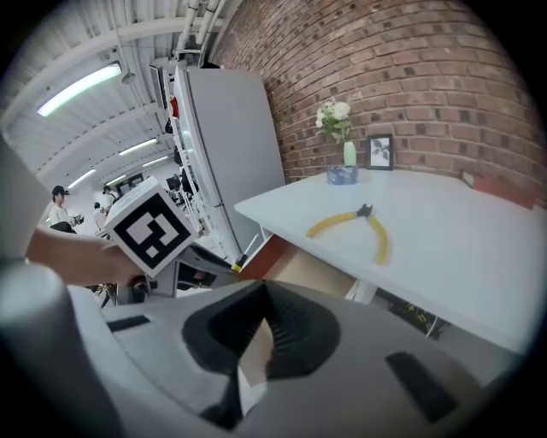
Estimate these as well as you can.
1. When you look at this picture and think about how far things are from the camera, which would you say is nearer, the spot at (214, 204) or the spot at (344, 220)?
spot at (344, 220)
2. Figure out whether the spot at (193, 127) or the spot at (161, 232) is nearer the camera.
spot at (161, 232)
3. Of the spot at (226, 118) and the spot at (314, 233), which lies nearer to the camera?
spot at (314, 233)
4. Camera-to-spot at (208, 141) range? I need it in inches. Digits only.
22
